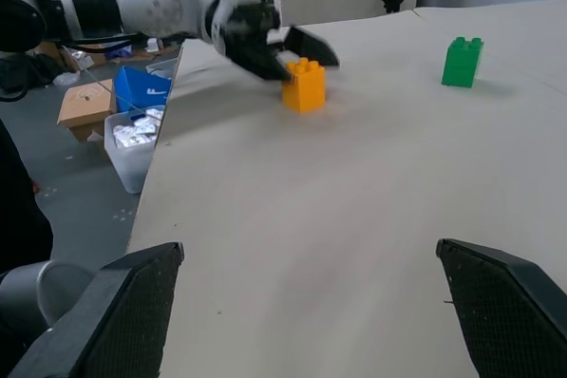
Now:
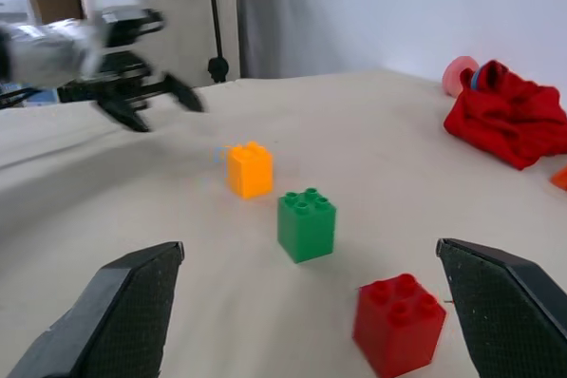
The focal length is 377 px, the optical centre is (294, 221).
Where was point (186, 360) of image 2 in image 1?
[332, 329]
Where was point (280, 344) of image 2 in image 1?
[442, 339]
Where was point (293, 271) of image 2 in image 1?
hidden
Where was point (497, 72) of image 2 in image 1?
out of view
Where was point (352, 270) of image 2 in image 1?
[548, 265]
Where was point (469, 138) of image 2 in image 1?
out of view
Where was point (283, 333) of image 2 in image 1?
[447, 327]
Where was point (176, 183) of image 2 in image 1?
[339, 123]
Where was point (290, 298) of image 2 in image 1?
hidden
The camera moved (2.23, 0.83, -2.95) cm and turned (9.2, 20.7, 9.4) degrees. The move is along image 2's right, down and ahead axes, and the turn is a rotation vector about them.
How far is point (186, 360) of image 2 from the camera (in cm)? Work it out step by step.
Same point in image 1: (332, 329)
Lens distortion: small
With the camera's turn undone = (332, 329) rotated by (-9.2, -20.7, -9.4) degrees = (216, 405)
Disparity in y = 405 - 360 = 45 px
Pixels from centre = 405 - 221 = 184 px
Depth = (focal length * move down - pixels from centre * move ahead) / disparity = (377 * 0.83 - 184 * (-2.95)) / 45 = (312.91 - (-542.8)) / 45 = 855.71 / 45 = 19.0 cm
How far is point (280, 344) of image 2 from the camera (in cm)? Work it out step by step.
Same point in image 1: (442, 339)
Lens distortion: small
With the camera's turn undone = (442, 339) rotated by (-9.2, -20.7, -9.4) degrees = (325, 382)
Disparity in x = 325 - 280 = 45 px
Pixels from centre = 325 - 294 = 31 px
Depth = (focal length * move right - pixels from centre * move ahead) / disparity = (377 * 2.23 - 31 * (-2.95)) / 45 = (840.71 - (-91.45)) / 45 = 932.16 / 45 = 20.7 cm
